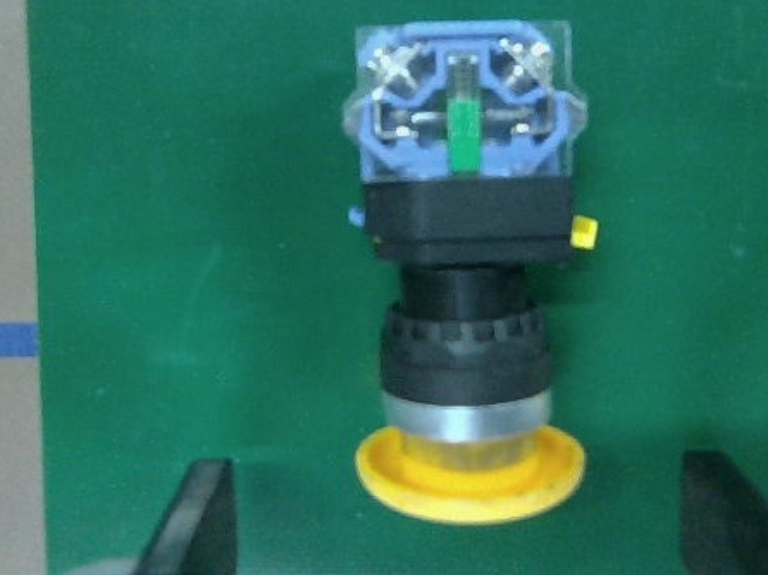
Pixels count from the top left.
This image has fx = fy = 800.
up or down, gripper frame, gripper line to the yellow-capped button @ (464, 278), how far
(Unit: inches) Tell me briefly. Nudge it 1.9 inches up.
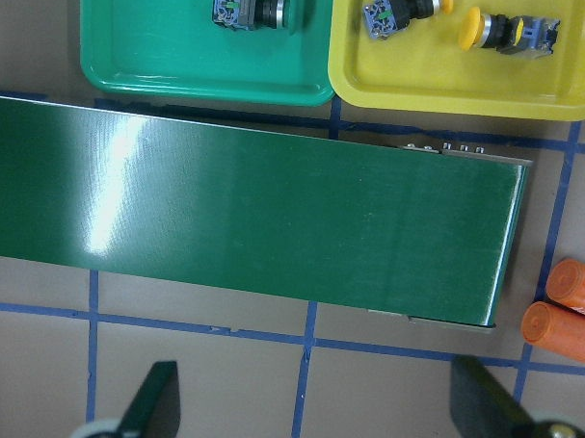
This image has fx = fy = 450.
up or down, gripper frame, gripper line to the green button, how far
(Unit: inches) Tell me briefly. Nudge it 8.5 inches up.
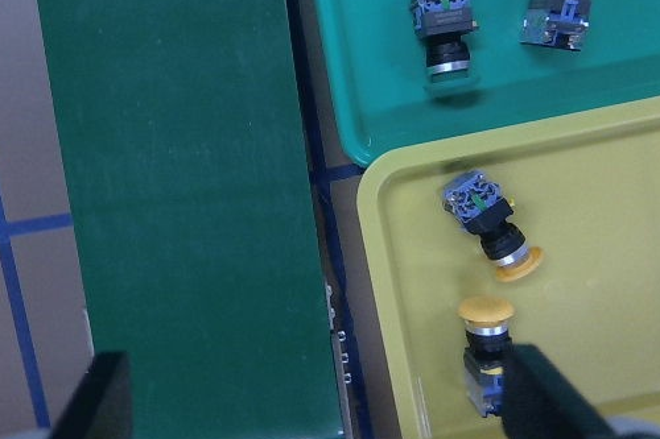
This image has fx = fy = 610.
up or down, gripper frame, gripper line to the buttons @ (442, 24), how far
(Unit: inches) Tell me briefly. Nudge it 4.5 inches up.
